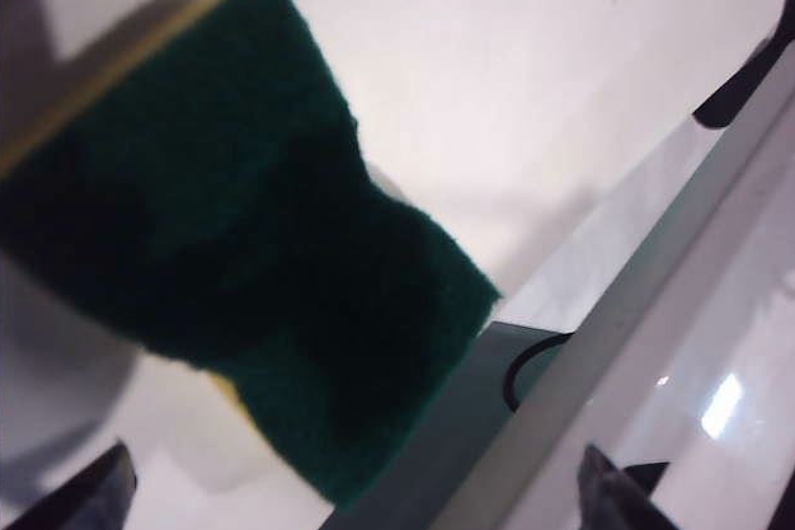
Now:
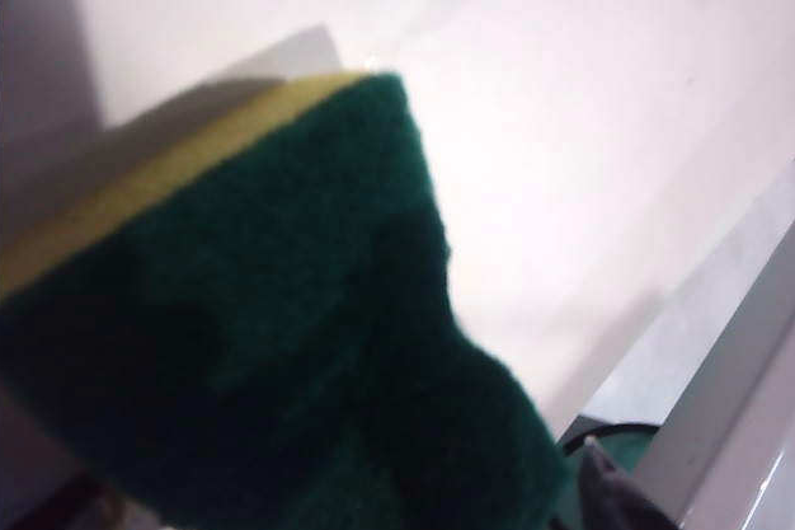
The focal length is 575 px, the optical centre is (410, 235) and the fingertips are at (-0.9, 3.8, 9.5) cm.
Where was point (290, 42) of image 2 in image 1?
out of view
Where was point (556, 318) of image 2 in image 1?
[494, 202]
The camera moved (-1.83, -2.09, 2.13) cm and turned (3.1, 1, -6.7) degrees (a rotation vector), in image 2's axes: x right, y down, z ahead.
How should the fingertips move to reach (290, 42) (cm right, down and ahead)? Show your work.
In image 1: out of view, so can't triangulate
Depth by eye ≈ 10.9 cm
Right of the camera = (x − centre x) × depth / focal length = (290 − 410) × 10.9 / 575 = -2.3 cm
Down from the camera = (y − centre y) × depth / focal length = (42 − 235) × 10.9 / 575 = -3.7 cm
Offset = (right, down, depth) − fingertips = (-2.3, -3.7, 10.9) − (-0.9, 3.8, 9.5) = (-1.4, -7.5, 1.4) cm
If I closed now, would that point be between the fingertips? no
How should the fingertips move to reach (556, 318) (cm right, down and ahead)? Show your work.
In image 1: (494, 202)
Lens distortion: small
With the camera's turn undone = (494, 202) rotated by (-3.1, -1, 6.7) degrees = (485, 243)
Parallax in y = 243 − 318 = -75 px
Pixels from centre = 243 − 235 = 8 px
Depth = (focal length × move down − pixels from centre × move ahead) / parallax = (575 × (-2.09) − 8 × 2.13) / (-75) = (-1201.75 − 17.04) / (-75) = -1218.79 / (-75) = 16.3 cm
Right of the camera = (x − centre x) × depth / focal length = (556 − 410) × 16.3 / 575 = 4.1 cm
Down from the camera = (y − centre y) × depth / focal length = (318 − 235) × 16.3 / 575 = 2.4 cm
Offset = (right, down, depth) − fingertips = (4.1, 2.4, 16.3) − (-0.9, 3.8, 9.5) = (5.0, -1.4, 6.8) cm
If I closed now, would that point be between the fingertips? no
